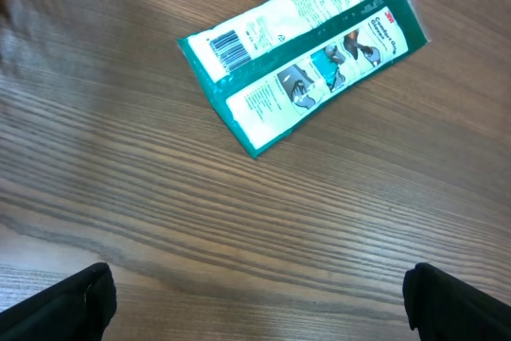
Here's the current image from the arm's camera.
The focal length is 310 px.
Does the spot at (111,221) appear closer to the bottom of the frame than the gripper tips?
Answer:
No.
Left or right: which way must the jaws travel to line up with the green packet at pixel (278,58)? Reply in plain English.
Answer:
The green packet at pixel (278,58) is positioned to the gripper's right.
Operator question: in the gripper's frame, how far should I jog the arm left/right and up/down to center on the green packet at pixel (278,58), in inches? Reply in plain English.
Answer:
Aligning the claw with the green packet at pixel (278,58) in the gripper's frame takes 0.6 inches to the right and 1.4 inches up.
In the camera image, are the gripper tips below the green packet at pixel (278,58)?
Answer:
Yes.
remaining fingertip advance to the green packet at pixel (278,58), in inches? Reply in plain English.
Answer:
Counting only the direction the gripper points, the green packet at pixel (278,58) is ahead of the jaw tips by 10.8 inches.
